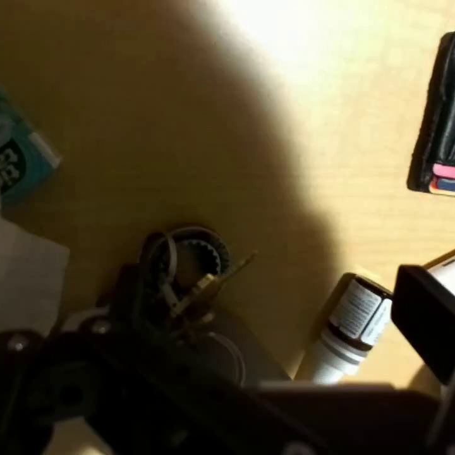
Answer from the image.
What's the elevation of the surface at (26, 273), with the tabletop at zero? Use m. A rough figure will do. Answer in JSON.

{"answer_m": 0.04}

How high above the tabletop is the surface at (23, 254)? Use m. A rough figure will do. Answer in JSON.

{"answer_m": 0.05}

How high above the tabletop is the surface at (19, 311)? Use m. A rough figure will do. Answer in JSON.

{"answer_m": 0.05}

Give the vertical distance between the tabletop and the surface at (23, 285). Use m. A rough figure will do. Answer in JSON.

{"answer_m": 0.05}

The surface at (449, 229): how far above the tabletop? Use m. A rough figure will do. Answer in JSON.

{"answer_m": 0.00}

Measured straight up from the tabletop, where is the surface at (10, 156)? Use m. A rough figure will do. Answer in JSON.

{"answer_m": 0.02}

